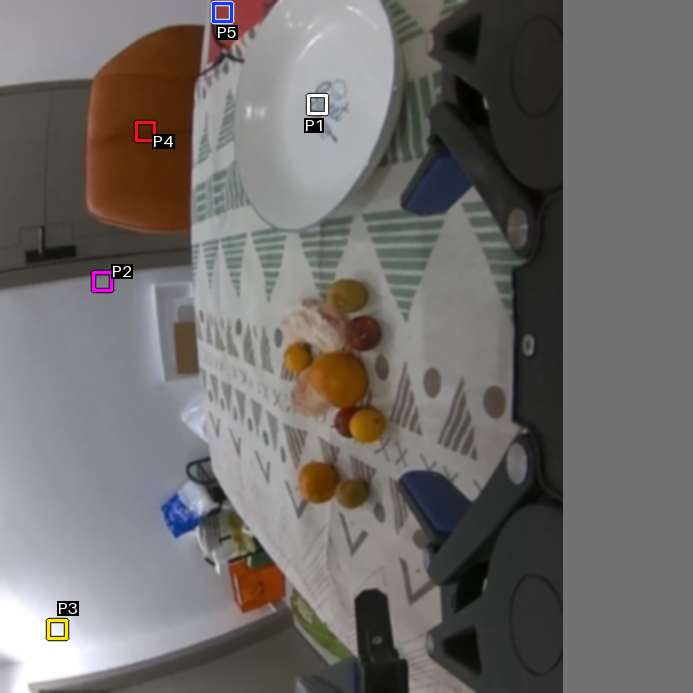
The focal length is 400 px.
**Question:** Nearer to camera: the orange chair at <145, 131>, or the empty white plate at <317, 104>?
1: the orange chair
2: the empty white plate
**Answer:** 2

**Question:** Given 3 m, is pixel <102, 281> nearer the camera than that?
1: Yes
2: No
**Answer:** 1

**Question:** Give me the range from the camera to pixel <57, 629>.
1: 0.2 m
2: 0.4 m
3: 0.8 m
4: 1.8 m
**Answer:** 4

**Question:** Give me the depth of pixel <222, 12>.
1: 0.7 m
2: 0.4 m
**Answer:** 2

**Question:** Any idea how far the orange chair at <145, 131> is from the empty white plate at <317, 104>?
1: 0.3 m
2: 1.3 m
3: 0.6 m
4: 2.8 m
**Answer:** 3

